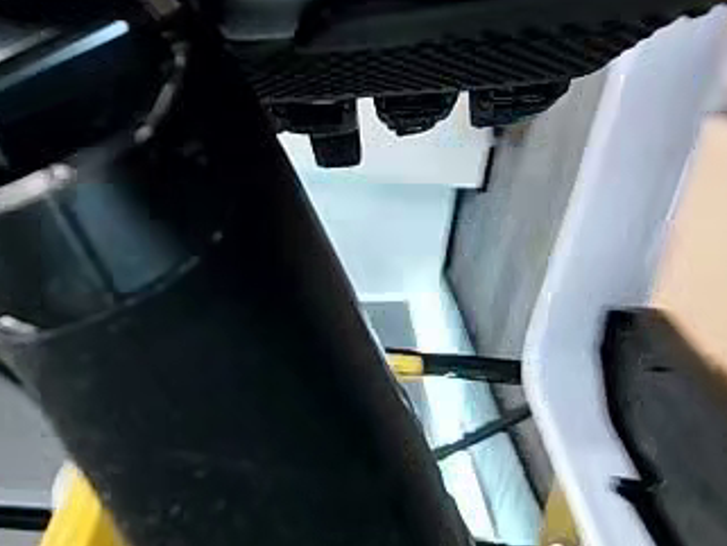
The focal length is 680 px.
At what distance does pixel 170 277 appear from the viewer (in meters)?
0.07

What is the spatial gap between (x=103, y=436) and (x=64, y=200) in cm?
2.7

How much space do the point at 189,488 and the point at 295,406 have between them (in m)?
0.01

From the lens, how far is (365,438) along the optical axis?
81 mm

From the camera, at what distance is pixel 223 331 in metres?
0.07

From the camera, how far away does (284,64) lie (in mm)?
80

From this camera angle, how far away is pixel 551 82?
10.0 centimetres

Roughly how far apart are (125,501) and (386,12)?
0.199 ft

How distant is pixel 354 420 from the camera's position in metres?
0.08

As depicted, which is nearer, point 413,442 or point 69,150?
point 69,150

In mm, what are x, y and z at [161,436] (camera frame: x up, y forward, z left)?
(-17, 73, 22)

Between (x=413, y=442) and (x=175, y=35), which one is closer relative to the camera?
(x=175, y=35)

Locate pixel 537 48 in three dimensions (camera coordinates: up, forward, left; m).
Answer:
(0.027, 0.082, -0.020)

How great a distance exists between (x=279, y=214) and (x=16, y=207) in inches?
1.01

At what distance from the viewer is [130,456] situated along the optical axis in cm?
7.4

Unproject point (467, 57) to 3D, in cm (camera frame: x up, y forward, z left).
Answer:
(2.6, 8.5, -1.3)

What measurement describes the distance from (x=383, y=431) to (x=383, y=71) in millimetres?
45

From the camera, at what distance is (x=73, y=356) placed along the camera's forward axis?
0.07m

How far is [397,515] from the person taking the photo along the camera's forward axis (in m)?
0.09
